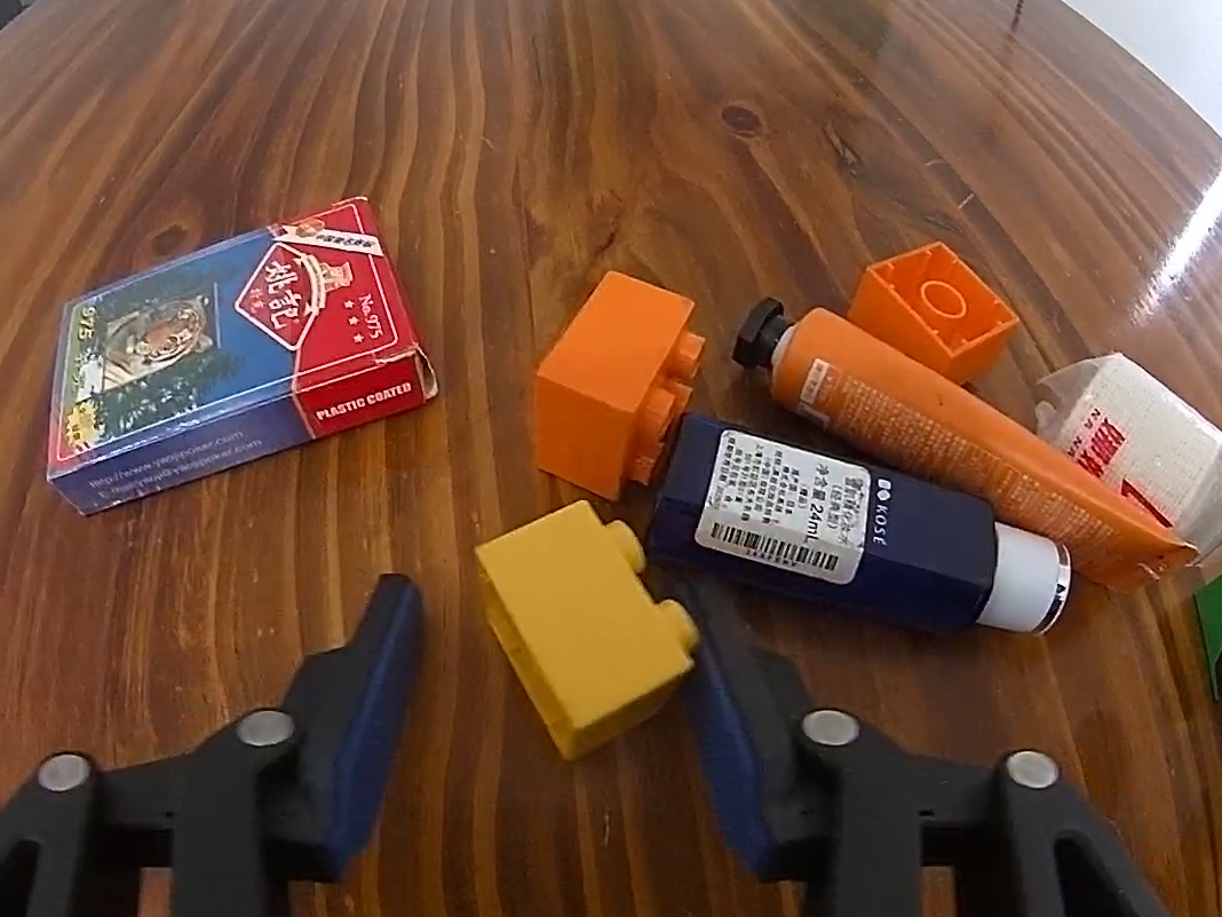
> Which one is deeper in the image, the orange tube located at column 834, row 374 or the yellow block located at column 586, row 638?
orange tube
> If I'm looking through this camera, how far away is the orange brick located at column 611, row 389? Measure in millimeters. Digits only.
122
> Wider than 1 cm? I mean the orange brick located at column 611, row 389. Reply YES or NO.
YES
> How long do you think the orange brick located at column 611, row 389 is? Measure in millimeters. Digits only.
42
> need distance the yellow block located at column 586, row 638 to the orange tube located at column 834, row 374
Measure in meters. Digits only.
0.077
